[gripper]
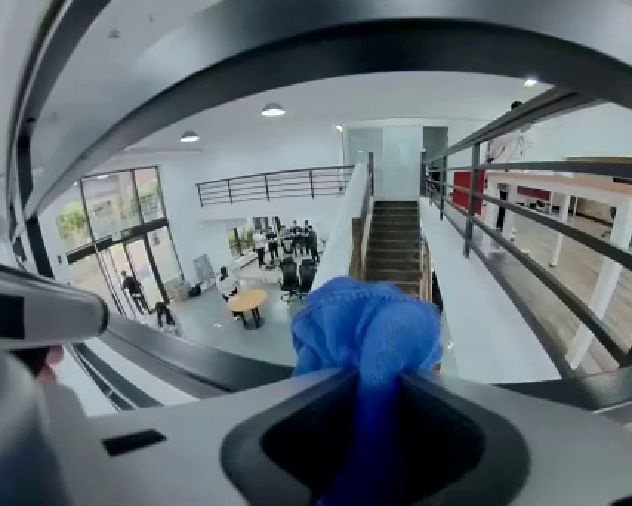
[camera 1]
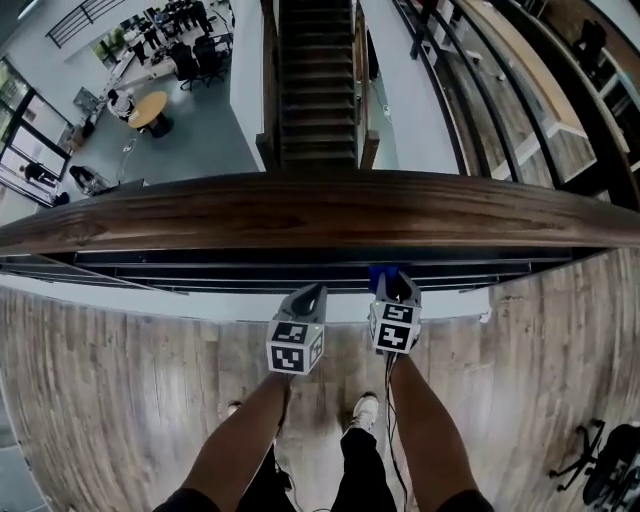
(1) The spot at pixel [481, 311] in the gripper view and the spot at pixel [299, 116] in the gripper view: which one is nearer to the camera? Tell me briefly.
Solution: The spot at pixel [481, 311] in the gripper view is closer.
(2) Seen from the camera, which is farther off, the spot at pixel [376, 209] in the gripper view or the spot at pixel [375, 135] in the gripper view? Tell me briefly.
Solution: Probably the spot at pixel [375, 135] in the gripper view.
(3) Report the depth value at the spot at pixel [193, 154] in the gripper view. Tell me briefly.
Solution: The depth is 7.90 m.
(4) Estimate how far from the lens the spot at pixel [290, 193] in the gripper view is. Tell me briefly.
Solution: Looks like 7.04 m.
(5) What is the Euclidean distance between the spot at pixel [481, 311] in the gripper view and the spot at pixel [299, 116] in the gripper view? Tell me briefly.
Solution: Straight line: 6.73 m.
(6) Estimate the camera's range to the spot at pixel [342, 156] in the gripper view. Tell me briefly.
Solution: It's 6.86 m away.
